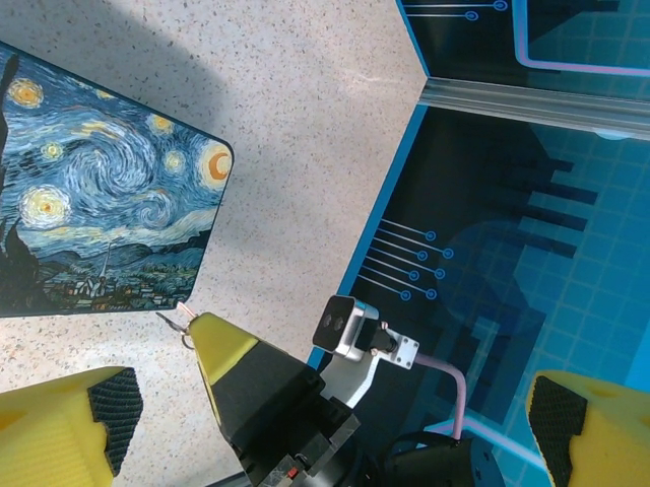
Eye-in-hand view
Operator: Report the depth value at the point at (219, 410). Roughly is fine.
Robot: Approximately 22 cm.
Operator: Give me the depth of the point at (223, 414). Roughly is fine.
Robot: Approximately 22 cm.
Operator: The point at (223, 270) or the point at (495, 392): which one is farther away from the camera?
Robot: The point at (495, 392).
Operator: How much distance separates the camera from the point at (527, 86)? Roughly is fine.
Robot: Approximately 62 cm.
